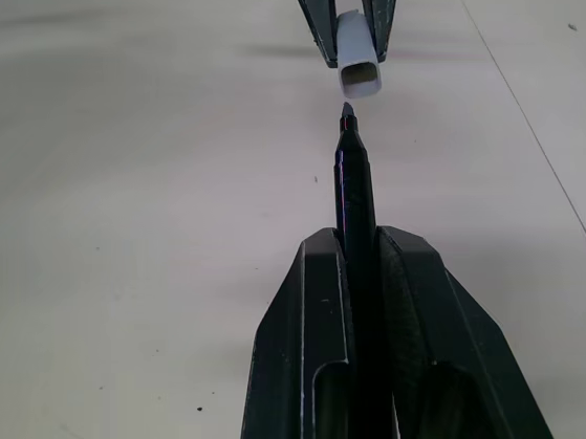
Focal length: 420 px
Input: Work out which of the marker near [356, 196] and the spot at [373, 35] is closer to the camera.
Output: Going with the marker near [356, 196].
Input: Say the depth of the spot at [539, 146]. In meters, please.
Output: About 0.253 meters.
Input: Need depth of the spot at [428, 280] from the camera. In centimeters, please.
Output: It's roughly 6.8 centimeters from the lens.
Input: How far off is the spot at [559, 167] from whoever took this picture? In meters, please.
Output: It's roughly 0.245 meters from the lens.
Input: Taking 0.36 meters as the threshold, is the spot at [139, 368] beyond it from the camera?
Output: no
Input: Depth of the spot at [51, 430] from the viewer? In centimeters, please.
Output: The depth is 15.1 centimeters.
